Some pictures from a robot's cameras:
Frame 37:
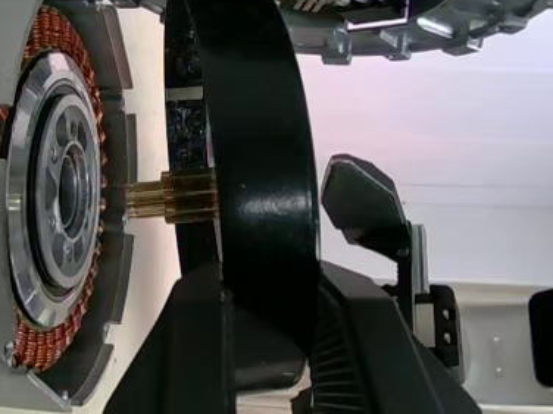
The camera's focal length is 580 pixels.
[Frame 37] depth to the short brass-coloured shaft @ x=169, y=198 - 128 millimetres
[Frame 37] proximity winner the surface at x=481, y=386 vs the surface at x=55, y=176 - the surface at x=55, y=176
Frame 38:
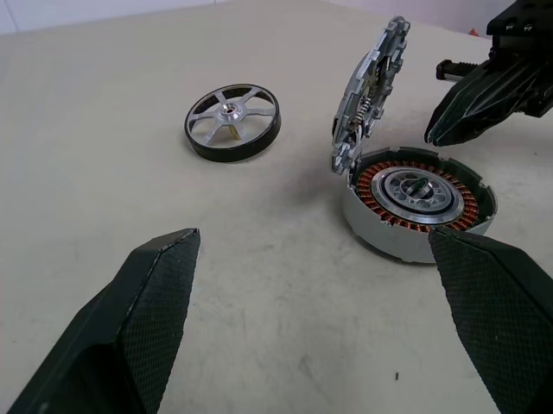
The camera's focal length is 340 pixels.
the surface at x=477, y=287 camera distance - 79 millimetres
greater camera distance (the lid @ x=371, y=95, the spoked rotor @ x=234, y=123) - the spoked rotor
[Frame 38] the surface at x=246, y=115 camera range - 276 millimetres
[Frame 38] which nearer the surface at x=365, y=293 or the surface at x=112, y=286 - the surface at x=112, y=286
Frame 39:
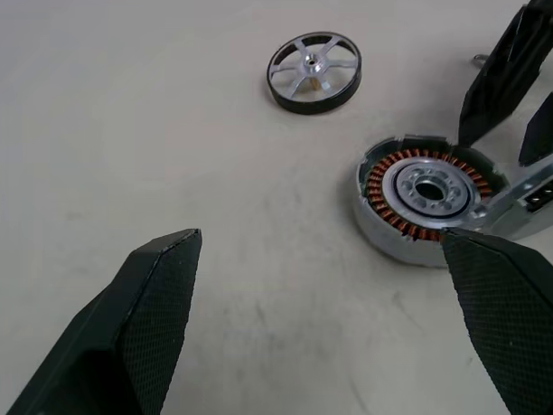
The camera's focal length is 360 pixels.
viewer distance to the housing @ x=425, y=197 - 200 millimetres
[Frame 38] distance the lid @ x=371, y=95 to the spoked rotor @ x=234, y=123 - 122 millimetres
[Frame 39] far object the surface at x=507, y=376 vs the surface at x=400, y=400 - the surface at x=400, y=400
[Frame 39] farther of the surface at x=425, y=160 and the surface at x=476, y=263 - the surface at x=425, y=160
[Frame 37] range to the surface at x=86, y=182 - 139 millimetres
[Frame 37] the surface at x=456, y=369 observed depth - 253 millimetres
